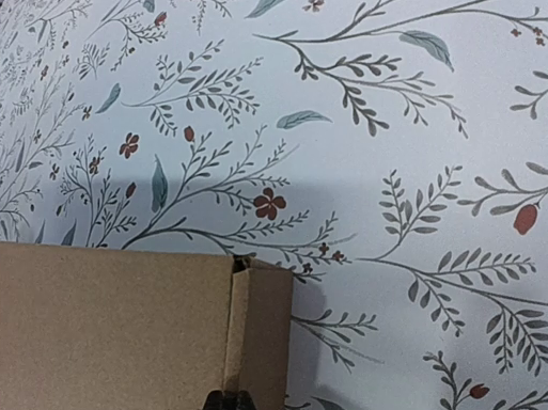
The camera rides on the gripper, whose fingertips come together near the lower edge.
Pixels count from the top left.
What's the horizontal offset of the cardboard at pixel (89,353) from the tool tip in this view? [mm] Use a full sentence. The arm's lateral step to align the jaws with the cardboard at pixel (89,353) is 51mm to the left.
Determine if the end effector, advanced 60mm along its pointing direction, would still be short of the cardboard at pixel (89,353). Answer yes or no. No.
